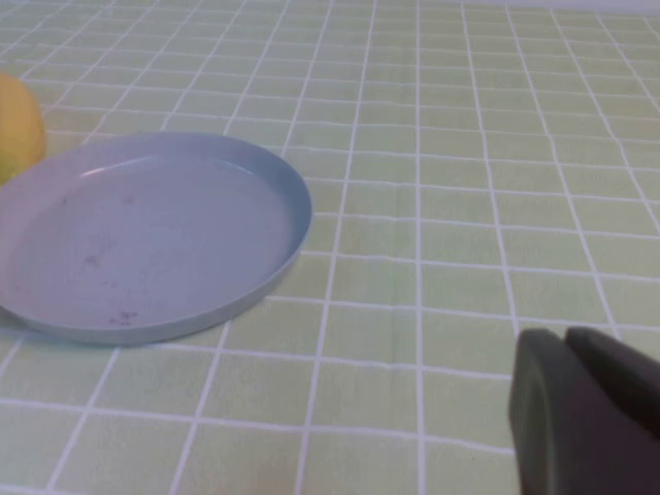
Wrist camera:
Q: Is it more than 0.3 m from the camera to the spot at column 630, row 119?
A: yes
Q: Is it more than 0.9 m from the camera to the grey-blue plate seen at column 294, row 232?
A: no
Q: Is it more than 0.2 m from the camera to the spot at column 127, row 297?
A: yes
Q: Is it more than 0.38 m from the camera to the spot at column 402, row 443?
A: no
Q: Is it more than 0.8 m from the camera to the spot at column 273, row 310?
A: no
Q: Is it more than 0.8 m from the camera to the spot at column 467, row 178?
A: no
